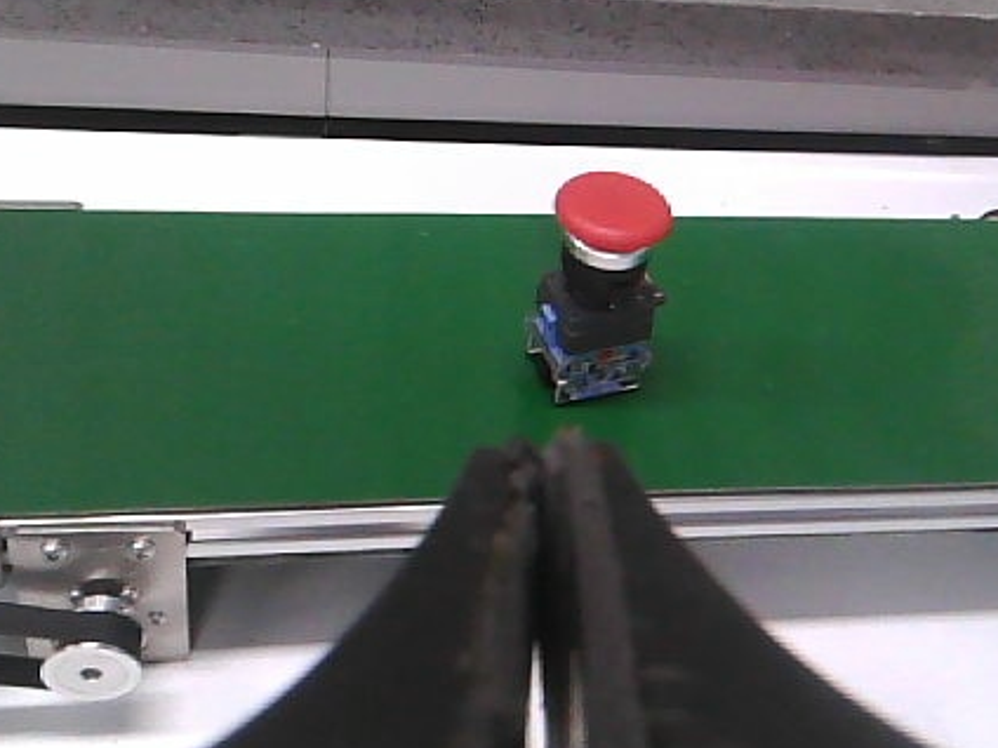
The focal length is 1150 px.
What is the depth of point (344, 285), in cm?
43.2
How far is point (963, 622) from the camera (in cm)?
43.1
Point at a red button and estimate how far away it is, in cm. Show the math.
Location: (613, 212)
Edges: (556, 212), (669, 212)
Size in the image = 669 - 556 = 113 px
Real size ~ 3.6 cm
Depth = focal length * real size / size in the image = 1150 * 3.6 / 113 = 36.6 cm
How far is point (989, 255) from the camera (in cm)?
49.2
